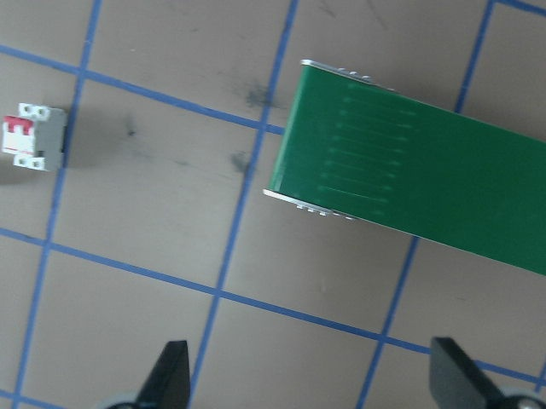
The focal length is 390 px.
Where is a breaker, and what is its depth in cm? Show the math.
Position in the image: (34, 137)
Edge pixels: (28, 168), (36, 104)
Span in pixels = √((36 - 28)² + (168 - 104)²) = 64 px
Physical span ≈ 7.8 cm
Distance = focal length × physical span / span in pixels = 390 × 7.8 / 64 = 47.5 cm
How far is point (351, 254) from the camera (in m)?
0.54
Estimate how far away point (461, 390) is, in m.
0.12
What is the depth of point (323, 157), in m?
0.45
